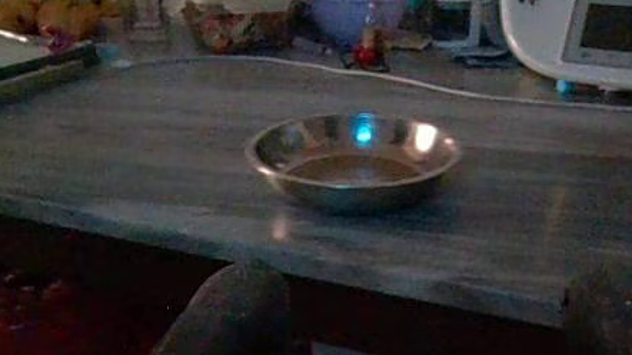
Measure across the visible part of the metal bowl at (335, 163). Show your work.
True size ≈ 12.4 cm
Edge pixels: (250, 163), (456, 163)
Apparent size = 456 - 250 = 206 px
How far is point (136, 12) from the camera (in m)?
0.78
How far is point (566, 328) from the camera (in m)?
0.10
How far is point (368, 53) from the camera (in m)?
0.68
